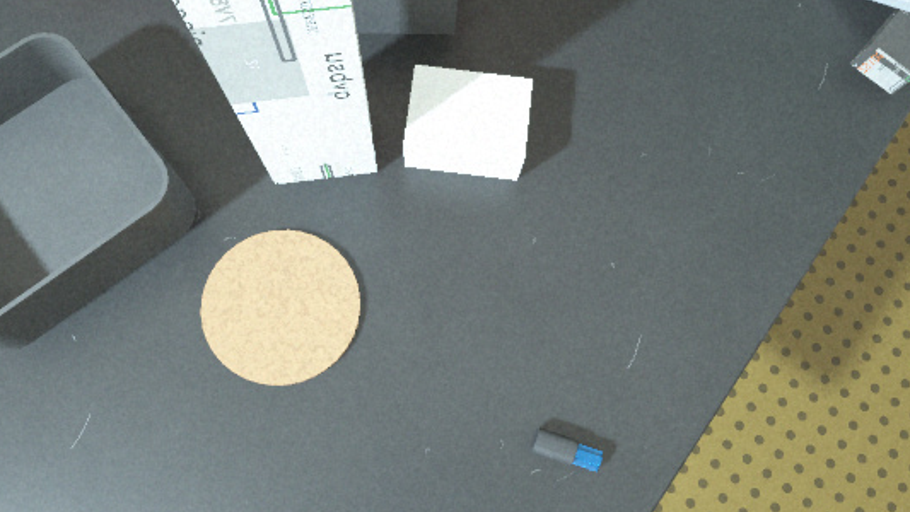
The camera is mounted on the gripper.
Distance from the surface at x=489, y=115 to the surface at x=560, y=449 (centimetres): 20
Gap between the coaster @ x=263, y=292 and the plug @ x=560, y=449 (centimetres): 12
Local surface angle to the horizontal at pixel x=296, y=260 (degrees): 0
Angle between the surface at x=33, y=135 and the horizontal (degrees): 0
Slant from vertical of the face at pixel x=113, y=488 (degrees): 90
